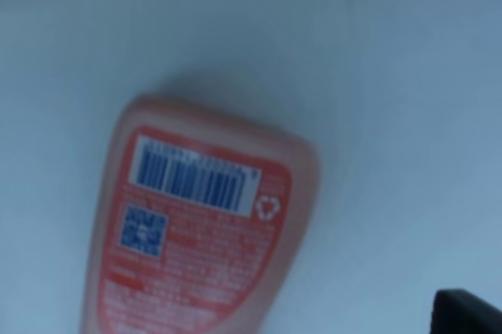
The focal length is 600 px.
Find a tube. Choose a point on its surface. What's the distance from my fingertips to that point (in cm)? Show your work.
Where the fingertips would meet: at (202, 330), depth ~ 12.0 cm
Tube: at (197, 249), depth ~ 15.6 cm
Forward = object depth - fingertip depth = 15.6 - 12.0 = 3.6 cm
Right of the fingertips ~ 0.0 cm
Down from the fingertips ~ -1.1 cm
Total distance = sqrt(forward**2 + right**2 + down**2) = sqrt(3.6**2 + 0.0**2 + (-1.1)**2) = 3.8 cm
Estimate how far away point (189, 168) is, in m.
0.15
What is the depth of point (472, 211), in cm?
17.1
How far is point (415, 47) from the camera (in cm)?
16.8
